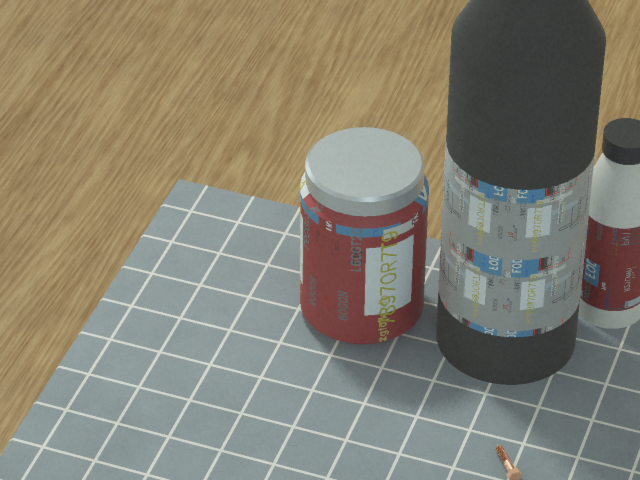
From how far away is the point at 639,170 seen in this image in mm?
1457

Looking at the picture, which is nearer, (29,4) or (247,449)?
(247,449)

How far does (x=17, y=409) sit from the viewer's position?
2.413 metres

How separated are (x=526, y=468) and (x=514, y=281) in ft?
0.366

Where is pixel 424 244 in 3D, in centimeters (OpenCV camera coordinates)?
(6.5, 0.3, 148.9)

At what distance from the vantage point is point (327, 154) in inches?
57.76

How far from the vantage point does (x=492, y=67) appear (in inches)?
52.78

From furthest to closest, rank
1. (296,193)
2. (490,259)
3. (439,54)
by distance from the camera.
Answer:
(439,54) > (296,193) > (490,259)

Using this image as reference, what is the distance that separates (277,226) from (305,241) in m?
0.121

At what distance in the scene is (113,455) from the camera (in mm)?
1438

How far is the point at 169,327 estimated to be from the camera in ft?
5.002

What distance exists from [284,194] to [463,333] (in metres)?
1.213

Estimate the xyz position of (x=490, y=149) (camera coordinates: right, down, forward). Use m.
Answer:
(0.097, -0.052, 1.374)

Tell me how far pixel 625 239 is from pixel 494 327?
0.328ft

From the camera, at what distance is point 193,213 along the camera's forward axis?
161.1 centimetres

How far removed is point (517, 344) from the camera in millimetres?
1465

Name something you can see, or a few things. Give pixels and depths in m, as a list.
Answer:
- bottle [614,231]: 1.475 m
- jar [363,235]: 1.448 m

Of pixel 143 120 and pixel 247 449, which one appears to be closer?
pixel 247 449
